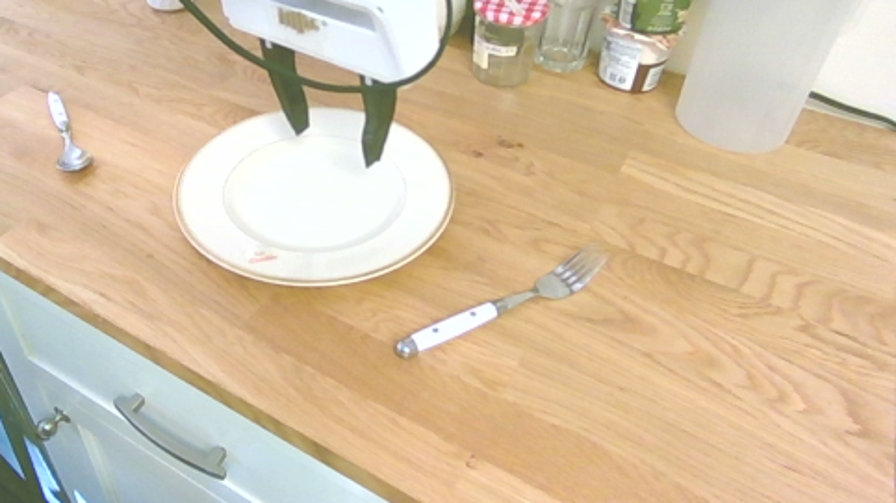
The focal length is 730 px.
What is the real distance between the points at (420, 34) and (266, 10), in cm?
14.5
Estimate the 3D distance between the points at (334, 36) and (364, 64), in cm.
3.1
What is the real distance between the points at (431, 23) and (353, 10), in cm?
5.6
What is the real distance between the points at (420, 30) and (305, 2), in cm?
10.1
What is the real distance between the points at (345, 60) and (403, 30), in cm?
7.2
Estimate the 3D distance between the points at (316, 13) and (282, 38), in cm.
5.1
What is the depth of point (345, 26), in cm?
51.8
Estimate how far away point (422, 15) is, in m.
0.483
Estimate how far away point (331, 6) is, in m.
0.522
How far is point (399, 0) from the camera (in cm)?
46.9
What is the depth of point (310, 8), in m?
0.535
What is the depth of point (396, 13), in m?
0.470
